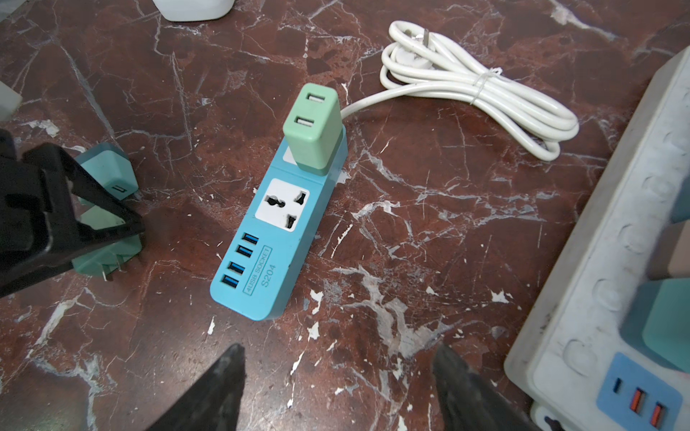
Compute the depth of the seated green charger at (313, 130) in camera coordinates. Tell me briefly.
Answer:
About 0.152 meters from the camera.
Tell me the distance between the blue power strip at (268, 253) and the spot at pixel (516, 321). Tell me briefly.
Answer:
0.187 meters or so.
Guess how far the blue power strip at (268, 253) is from the lens. Tell me briefly.
Answer:
0.178 meters.
distance camera the spot at pixel (516, 321)
Tell me briefly.
Answer:
That's 0.177 meters.
How far are the spot at pixel (377, 197) and the seated green charger at (313, 130) from each other? Tell me briefly.
Answer:
It's about 0.089 meters.
Is the spot at pixel (608, 224) less than 0.3 meters out from the lens? Yes or no?
Answer:
yes
What's the camera's distance to the spot at pixel (377, 197)? Tell me briefly.
Answer:
About 0.217 meters.
